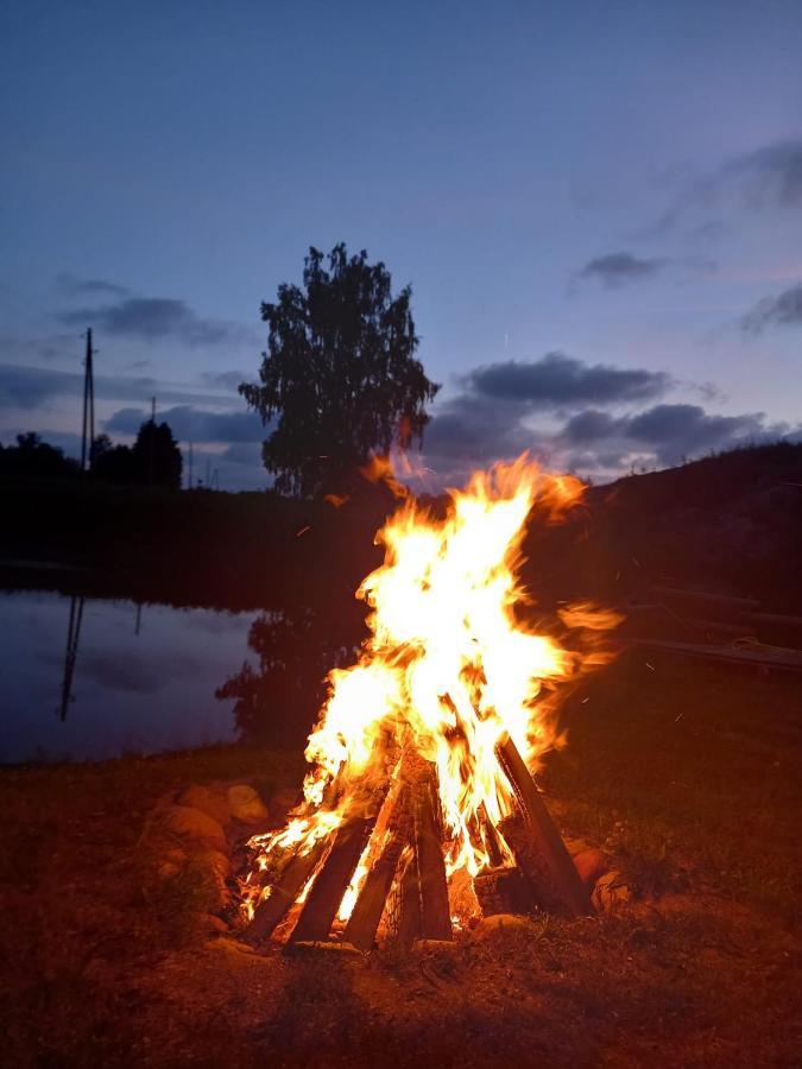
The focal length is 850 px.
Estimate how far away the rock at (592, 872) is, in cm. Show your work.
Endpoints: (577, 853), (593, 889)
True size ≈ 24.1 cm
Size in pixels = √((593 - 577)² + (889 - 853)²) = 39 px
Distance = focal length · true size / size in pixels = 850 · 24.1 / 39 = 525.3 cm
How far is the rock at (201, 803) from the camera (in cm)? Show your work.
Endpoints: (180, 795), (229, 819)
True size ≈ 38.2 cm
Size in pixels = √((229 - 180)² + (819 - 795)²) = 55 px
Distance = focal length · true size / size in pixels = 850 · 38.2 / 55 = 590.4 cm
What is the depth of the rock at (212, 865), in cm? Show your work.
Endpoints: (220, 852), (220, 884)
True size ≈ 18.7 cm
Size in pixels = 884 - 852 = 32 px
Distance = focal length · true size / size in pixels = 850 · 18.7 / 32 = 496.7 cm
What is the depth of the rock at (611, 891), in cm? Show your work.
Endpoints: (612, 869), (612, 914)
True size ≈ 24.7 cm
Size in pixels = 914 - 869 = 45 px
Distance = focal length · true size / size in pixels = 850 · 24.7 / 45 = 466.6 cm
